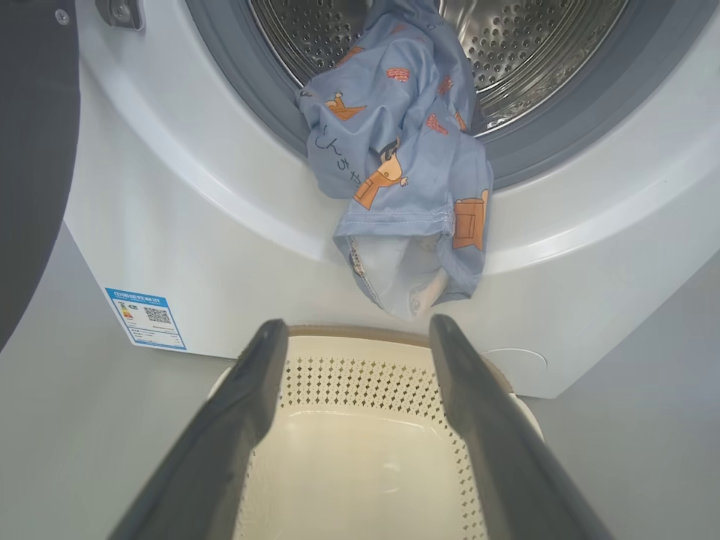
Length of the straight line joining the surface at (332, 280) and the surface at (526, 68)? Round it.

44 centimetres.

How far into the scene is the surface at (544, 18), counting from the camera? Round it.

48 centimetres.

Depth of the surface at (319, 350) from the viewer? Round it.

41 centimetres.

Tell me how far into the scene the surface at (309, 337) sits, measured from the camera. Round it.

39 centimetres.

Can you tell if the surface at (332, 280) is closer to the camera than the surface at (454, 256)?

No.

